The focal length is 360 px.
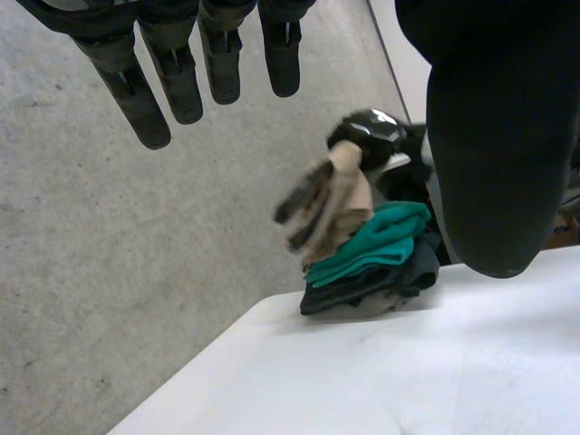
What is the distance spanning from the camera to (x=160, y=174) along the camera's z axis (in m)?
0.799

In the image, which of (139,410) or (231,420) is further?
(139,410)

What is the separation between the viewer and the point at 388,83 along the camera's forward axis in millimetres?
2440

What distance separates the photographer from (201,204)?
87.2cm

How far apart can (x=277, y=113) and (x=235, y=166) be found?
13.60 inches

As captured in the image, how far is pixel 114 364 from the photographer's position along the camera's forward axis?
0.625 m

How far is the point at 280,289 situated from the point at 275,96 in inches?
26.74

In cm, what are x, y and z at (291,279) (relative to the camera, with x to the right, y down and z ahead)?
(0.1, 17.9, 108.3)

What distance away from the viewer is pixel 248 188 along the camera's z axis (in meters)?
1.027

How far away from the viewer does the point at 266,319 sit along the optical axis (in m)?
0.793

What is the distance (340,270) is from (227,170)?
504 millimetres

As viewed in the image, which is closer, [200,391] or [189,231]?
[200,391]

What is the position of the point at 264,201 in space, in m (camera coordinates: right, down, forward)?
(-0.080, -0.057, 1.069)

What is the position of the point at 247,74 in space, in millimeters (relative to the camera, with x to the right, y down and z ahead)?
(-140, -475, 1155)

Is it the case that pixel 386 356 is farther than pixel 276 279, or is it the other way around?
pixel 276 279

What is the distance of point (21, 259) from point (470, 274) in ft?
2.417

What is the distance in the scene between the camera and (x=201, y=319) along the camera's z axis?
0.794 m

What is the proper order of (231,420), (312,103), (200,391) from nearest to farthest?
(231,420) < (200,391) < (312,103)

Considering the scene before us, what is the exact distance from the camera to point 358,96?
6.281ft

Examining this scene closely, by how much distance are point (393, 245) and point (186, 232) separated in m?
0.480

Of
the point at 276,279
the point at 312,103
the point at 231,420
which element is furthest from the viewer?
the point at 312,103

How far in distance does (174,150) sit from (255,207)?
284 mm

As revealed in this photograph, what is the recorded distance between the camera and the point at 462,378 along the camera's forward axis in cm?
39.0
